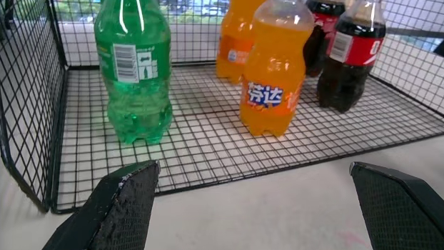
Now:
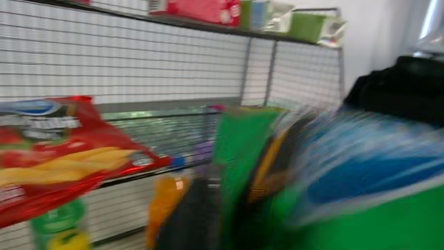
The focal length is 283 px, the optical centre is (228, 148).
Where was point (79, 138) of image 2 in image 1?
out of view
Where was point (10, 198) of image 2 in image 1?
out of view
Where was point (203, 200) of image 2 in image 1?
on the gripper
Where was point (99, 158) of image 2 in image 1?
out of view
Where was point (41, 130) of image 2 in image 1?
out of view
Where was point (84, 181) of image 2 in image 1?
out of view
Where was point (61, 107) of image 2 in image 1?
out of view
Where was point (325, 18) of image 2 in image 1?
out of view
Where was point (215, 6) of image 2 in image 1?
out of view
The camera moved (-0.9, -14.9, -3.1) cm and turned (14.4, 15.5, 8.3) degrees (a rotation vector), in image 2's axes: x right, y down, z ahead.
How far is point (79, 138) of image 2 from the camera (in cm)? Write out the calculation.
Match in image 1: out of view, so can't triangulate
Depth by eye ≈ 26.3 cm
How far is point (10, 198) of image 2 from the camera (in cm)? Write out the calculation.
Match in image 1: out of view, so can't triangulate
Depth by eye ≈ 17.6 cm
